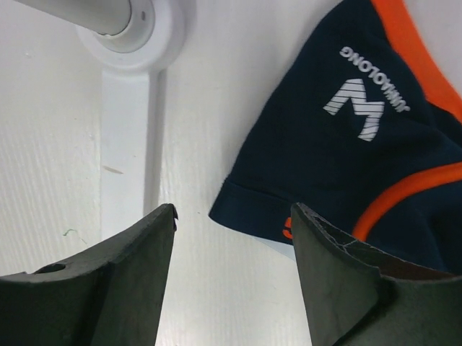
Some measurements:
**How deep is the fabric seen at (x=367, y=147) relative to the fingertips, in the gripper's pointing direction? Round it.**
Around 5 centimeters

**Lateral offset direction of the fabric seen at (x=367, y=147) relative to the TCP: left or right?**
Right

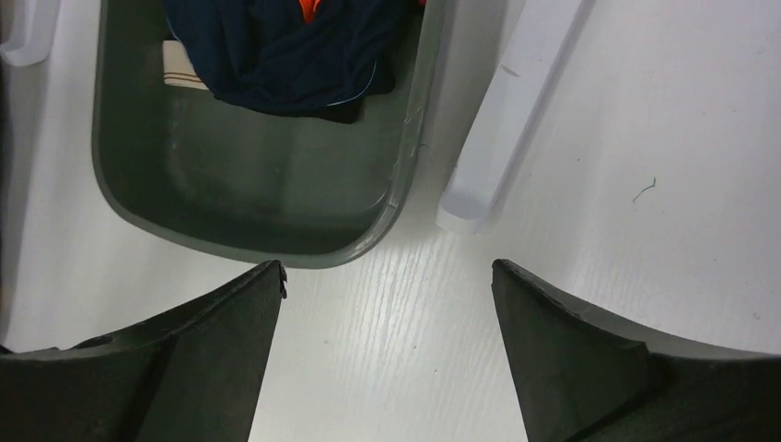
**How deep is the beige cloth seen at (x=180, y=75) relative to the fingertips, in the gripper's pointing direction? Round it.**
Around 21 centimeters

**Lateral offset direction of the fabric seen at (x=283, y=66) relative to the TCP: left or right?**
Left

